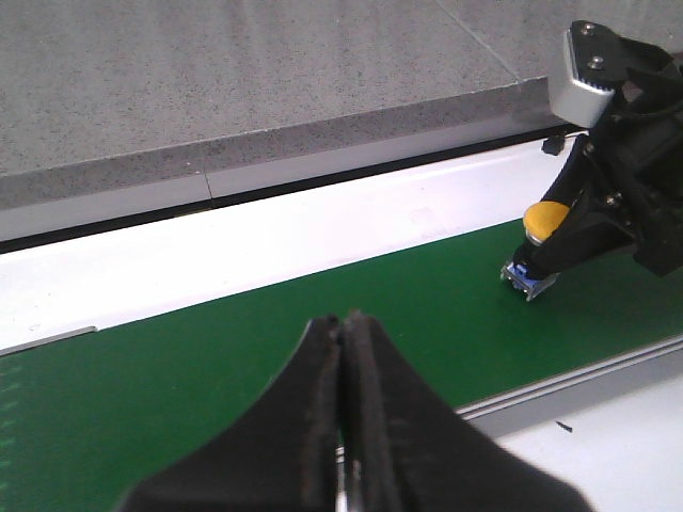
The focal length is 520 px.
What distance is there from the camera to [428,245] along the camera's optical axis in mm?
453

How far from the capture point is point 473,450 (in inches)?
2.69

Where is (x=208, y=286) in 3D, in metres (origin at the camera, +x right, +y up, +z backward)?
(-0.134, -0.054, -0.526)

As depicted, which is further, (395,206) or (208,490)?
(395,206)

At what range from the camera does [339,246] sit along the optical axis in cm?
55.5

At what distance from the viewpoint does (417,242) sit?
0.555 meters

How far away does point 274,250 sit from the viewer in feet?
1.828

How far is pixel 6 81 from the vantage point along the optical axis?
0.653 m

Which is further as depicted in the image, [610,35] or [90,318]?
[90,318]

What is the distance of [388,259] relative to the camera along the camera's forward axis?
445 mm

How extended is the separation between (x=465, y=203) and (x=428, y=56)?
19.9cm

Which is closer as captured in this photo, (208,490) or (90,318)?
(208,490)

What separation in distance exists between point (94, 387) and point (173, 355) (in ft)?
0.185

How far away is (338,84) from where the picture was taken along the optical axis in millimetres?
612

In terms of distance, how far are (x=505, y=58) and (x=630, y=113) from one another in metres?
0.377

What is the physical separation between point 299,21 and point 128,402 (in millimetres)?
572

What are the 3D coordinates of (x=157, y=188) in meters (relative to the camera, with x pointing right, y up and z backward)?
(-0.204, 0.048, -0.578)

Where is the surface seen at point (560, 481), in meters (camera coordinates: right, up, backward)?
(0.026, -0.030, -0.063)

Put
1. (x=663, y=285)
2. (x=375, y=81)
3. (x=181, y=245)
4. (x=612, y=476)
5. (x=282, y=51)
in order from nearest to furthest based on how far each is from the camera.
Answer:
(x=612, y=476) < (x=663, y=285) < (x=181, y=245) < (x=375, y=81) < (x=282, y=51)

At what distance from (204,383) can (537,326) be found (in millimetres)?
246

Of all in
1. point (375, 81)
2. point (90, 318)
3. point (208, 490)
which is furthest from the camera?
point (375, 81)

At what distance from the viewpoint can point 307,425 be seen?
7.4cm

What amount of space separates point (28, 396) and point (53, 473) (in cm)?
6.7
